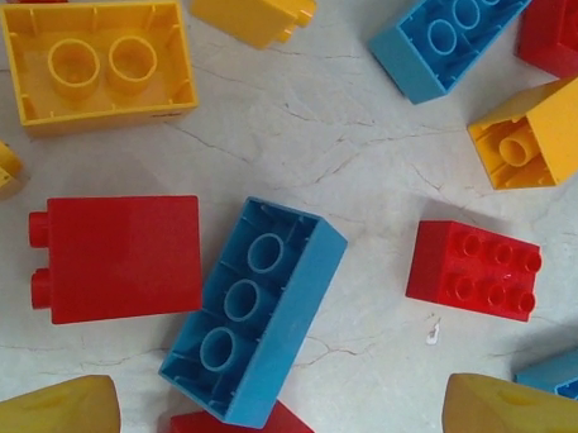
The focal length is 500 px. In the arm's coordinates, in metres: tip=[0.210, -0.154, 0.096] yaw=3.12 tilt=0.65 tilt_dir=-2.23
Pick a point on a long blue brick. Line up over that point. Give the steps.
Long blue brick: pixel (230, 357)
Going straight down, the gripper lands at: (186, 337)
Gap right in the picture ≈ 0.008 m
Gap up in the picture ≈ -0.003 m
Picture right, in the arm's axes = (cos(yaw), sin(yaw)) = (cos(3.12), sin(3.12)) = (-1.000, 0.022)
Picture up, in the arm's axes = (-sin(yaw), cos(yaw)) = (-0.022, -1.000)
Move = gap right × picture right + gap up × picture up = 0.008 × (-1.000, 0.022) + (-0.003) × (-0.022, -1.000) = (-0.008, 0.003) m
Target = tip + move = (0.210, -0.154) + (-0.008, 0.003) = (0.202, -0.151) m
Distance to move = √((-0.008)² + 0.003²) = 0.009 m
Lined up already (within 0.02 m)? 0.009 < 0.02, so yes
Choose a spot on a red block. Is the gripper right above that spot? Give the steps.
Red block: pixel (124, 253)
Going straight down, the gripper lands at: (186, 337)
Gap right in the picture ≈ -0.022 m
Gap up in the picture ≈ 0.028 m
Picture right, in the arm's axes = (cos(yaw), sin(yaw)) = (cos(3.12), sin(3.12)) = (-1.000, 0.022)
Picture up, in the arm's axes = (-sin(yaw), cos(yaw)) = (-0.022, -1.000)
Move = gap right × picture right + gap up × picture up = -0.022 × (-1.000, 0.022) + 0.028 × (-0.022, -1.000) = (0.021, -0.028) m
Target = tip + move = (0.210, -0.154) + (0.021, -0.028) = (0.231, -0.182) m
Distance to move = √(0.021² + (-0.028)²) = 0.035 m
Lined up (within 0.02 m)? 0.035 ≥ 0.02, so no
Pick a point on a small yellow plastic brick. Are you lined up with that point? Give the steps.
Small yellow plastic brick: pixel (549, 129)
Going straight down, the gripper lands at: (186, 337)
Gap right in the picture ≈ 0.132 m
Gap up in the picture ≈ 0.072 m
Picture right, in the arm's axes = (cos(yaw), sin(yaw)) = (cos(3.12), sin(3.12)) = (-1.000, 0.022)
Picture up, in the arm's axes = (-sin(yaw), cos(yaw)) = (-0.022, -1.000)
Move = gap right × picture right + gap up × picture up = 0.132 × (-1.000, 0.022) + 0.072 × (-0.022, -1.000) = (-0.134, -0.069) m
Target = tip + move = (0.210, -0.154) + (-0.134, -0.069) = (0.076, -0.223) m
Distance to move = √((-0.134)² + (-0.069)²) = 0.151 m
Lined up (within 0.02 m)? 0.151 ≥ 0.02, so no
